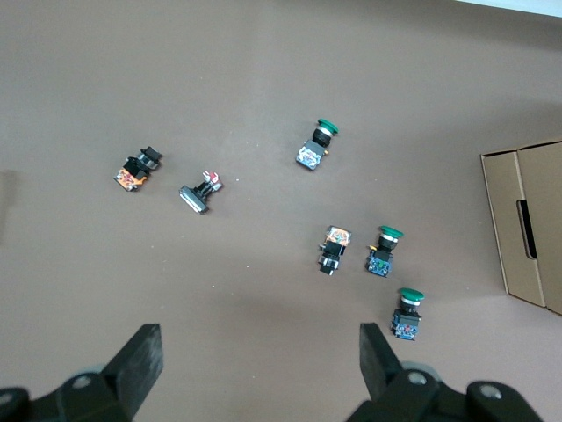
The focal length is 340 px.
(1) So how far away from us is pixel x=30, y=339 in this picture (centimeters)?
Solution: The camera sees pixel x=30, y=339 at a depth of 57.2 cm.
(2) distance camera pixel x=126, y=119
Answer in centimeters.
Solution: Seen from the camera, pixel x=126, y=119 lies at a depth of 55.8 cm.
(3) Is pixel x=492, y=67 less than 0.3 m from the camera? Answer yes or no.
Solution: no
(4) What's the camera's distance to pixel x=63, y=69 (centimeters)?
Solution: The distance between the lens and pixel x=63, y=69 is 55.6 cm.
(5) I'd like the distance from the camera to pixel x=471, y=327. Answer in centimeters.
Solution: The depth of pixel x=471, y=327 is 56.8 cm.
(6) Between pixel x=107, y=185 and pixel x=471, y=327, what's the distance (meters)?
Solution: The direct distance between pixel x=107, y=185 and pixel x=471, y=327 works out to 0.654 m.
